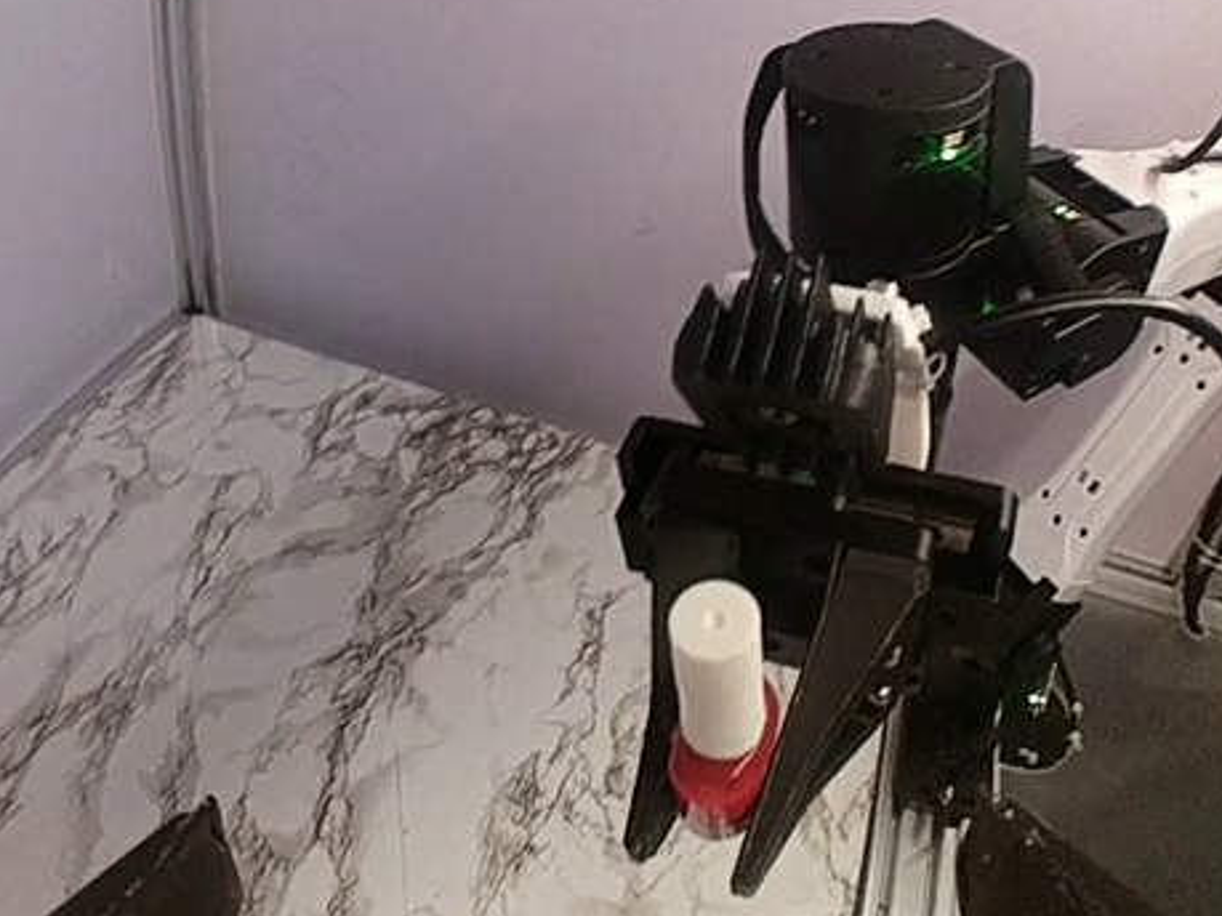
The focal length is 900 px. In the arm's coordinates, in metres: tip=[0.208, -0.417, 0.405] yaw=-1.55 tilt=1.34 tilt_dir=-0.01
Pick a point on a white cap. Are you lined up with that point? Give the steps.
White cap: pixel (717, 613)
Where the gripper would land if it went straight down: below the image
Error right in the image ~ 0.022 m
Error up in the image ~ 0.054 m
Image right, in the arm's axes = (cos(yaw), sin(yaw)) = (cos(-1.55), sin(-1.55)) = (0.021, -1.000)
Image up, in the arm's axes = (-sin(yaw), cos(yaw)) = (1.000, 0.021)
Move = error right * image right + error up * image up = 0.022 * (0.021, -1.000) + 0.054 * (1.000, 0.021) = (0.054, -0.021) m
Target = tip + move = (0.208, -0.417) + (0.054, -0.021) = (0.262, -0.438) m
Distance to move = sqrt(0.054**2 + (-0.021)**2) = 0.058 m
Lined up (within 0.02 m)? 0.058 >= 0.02, so no
